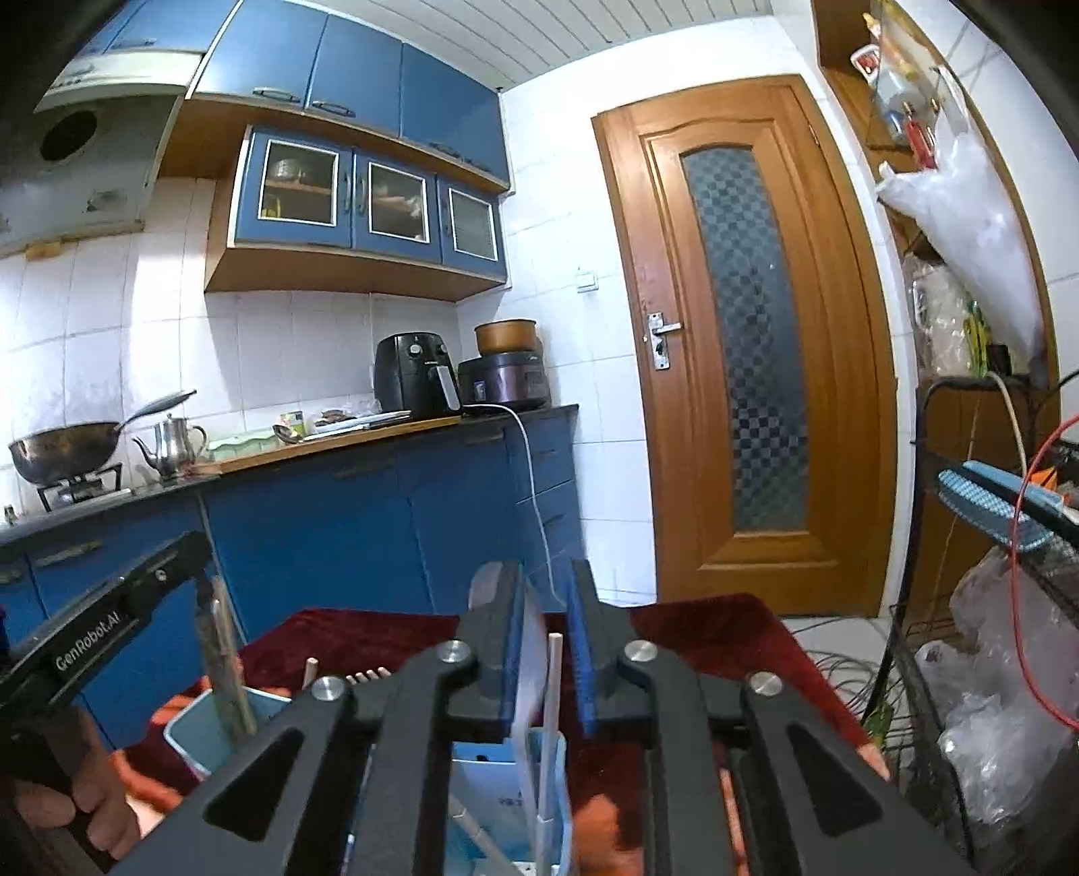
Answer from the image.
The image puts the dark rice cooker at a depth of 138.2 centimeters.
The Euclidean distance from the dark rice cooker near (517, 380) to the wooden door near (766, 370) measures 81.4 centimeters.
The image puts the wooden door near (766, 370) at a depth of 109.9 centimeters.
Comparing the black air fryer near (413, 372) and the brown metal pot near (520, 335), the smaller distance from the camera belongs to the black air fryer.
